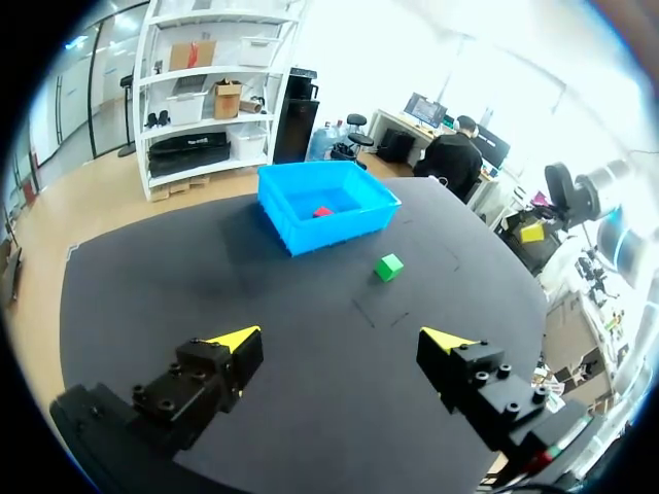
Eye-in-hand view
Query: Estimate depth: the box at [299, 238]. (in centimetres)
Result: 30.2 cm
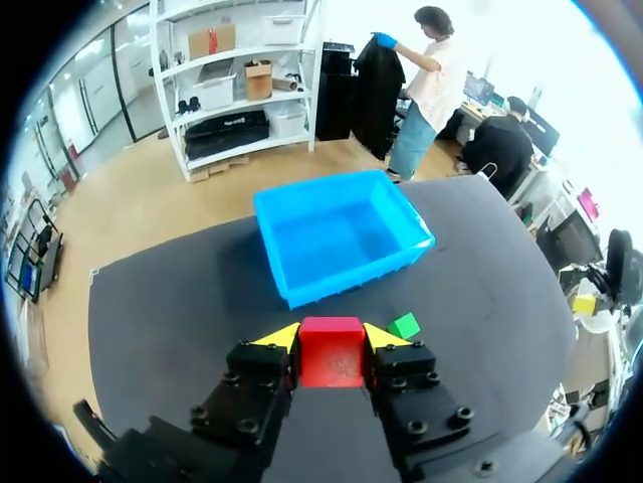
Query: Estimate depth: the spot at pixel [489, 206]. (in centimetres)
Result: 47.7 cm
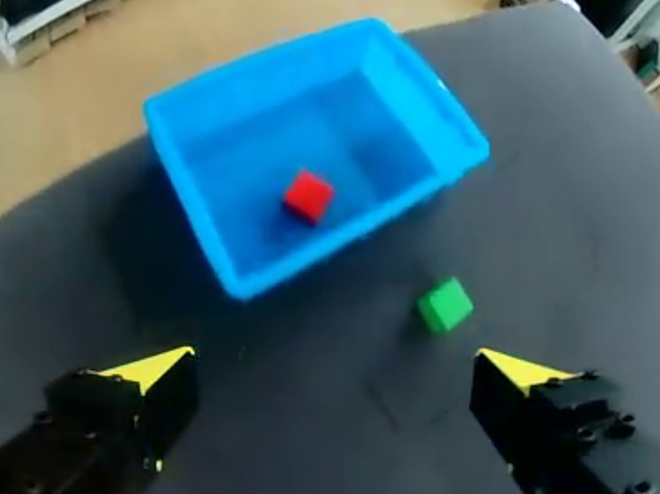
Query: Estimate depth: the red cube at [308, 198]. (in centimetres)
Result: 28.8 cm
